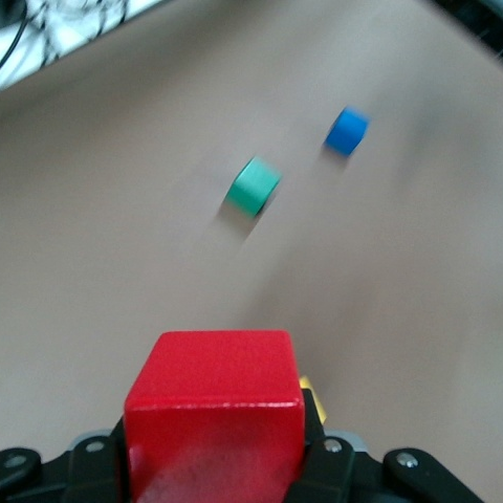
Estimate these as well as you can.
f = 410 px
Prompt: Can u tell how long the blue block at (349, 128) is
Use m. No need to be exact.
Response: 0.08 m

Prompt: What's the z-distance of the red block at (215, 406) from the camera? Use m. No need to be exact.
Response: 0.11 m

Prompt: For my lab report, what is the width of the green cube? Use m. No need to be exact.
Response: 0.05 m

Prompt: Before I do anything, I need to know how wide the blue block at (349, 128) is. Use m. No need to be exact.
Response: 0.05 m

